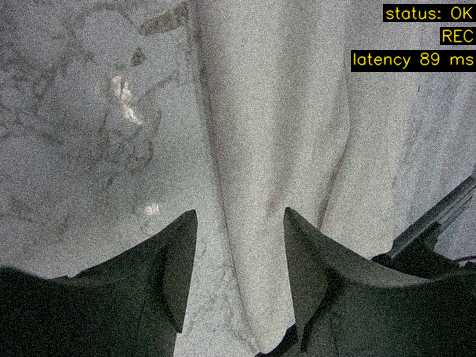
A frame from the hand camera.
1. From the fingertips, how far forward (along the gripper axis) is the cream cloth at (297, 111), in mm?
86mm
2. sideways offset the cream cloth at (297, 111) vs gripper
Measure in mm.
41mm to the right
